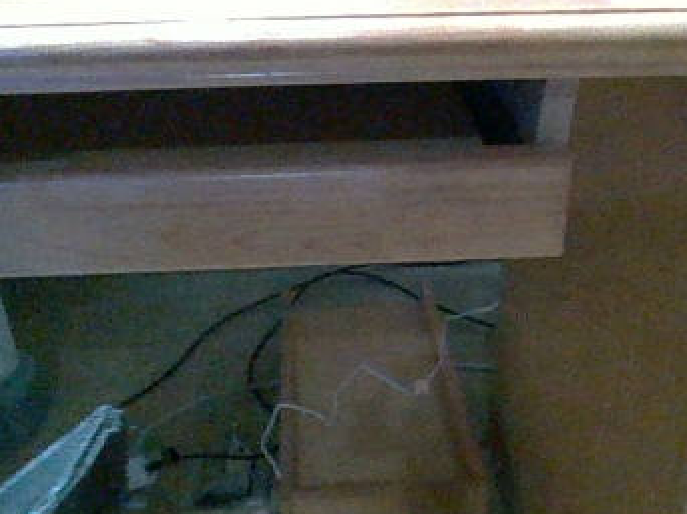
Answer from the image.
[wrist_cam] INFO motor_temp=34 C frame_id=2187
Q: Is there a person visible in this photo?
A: No, there's no person in view.
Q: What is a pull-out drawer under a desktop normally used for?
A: It's normally used for storing small items such as stationery or papers.
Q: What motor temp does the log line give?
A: 34 C
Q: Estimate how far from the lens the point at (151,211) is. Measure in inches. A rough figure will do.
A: Looks like 13 inches.
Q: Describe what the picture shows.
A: A grainy, dim view of a wooden desk with an open drawer or tray, and below it a wooden box-like piece with black and white cables around it.
